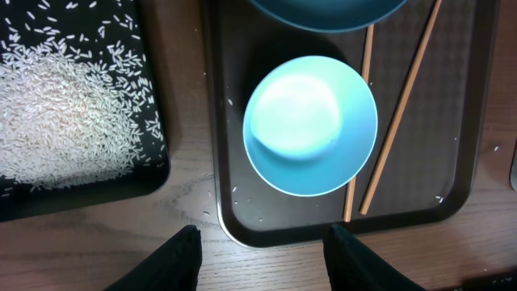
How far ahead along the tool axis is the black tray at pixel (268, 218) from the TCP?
14.9 centimetres

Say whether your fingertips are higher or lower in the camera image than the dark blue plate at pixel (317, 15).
Lower

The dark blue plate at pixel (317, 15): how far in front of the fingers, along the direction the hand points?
18.9 centimetres

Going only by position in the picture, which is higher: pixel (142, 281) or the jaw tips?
The jaw tips

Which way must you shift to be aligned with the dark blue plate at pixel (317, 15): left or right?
Right

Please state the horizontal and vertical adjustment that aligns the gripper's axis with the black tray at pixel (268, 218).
Right by 0.9 centimetres, then down by 12.2 centimetres

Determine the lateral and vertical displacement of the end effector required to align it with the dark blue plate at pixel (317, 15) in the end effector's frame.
Right by 5.1 centimetres, then up by 7.4 centimetres

